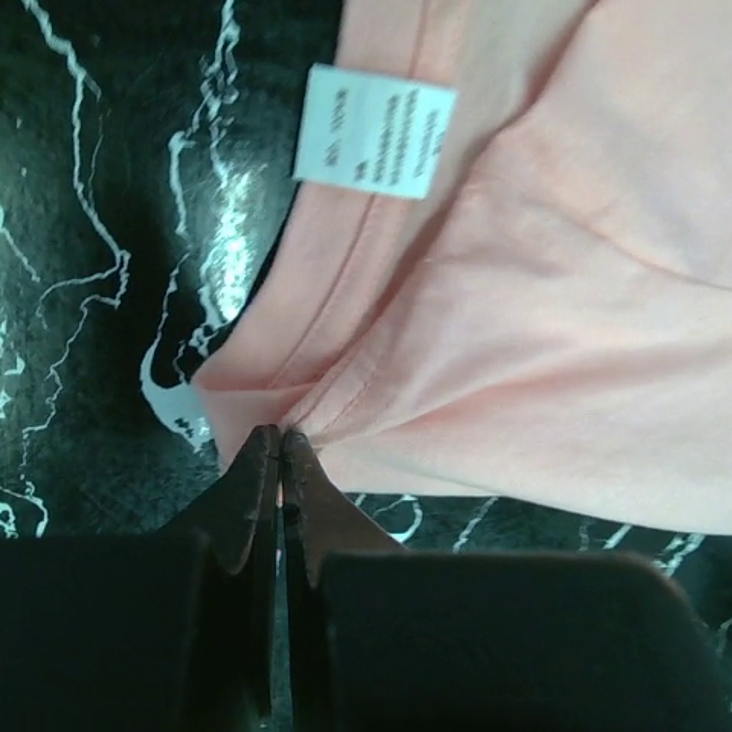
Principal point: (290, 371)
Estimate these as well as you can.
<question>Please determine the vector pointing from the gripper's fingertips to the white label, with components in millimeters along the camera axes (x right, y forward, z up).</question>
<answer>[22, -9, 77]</answer>
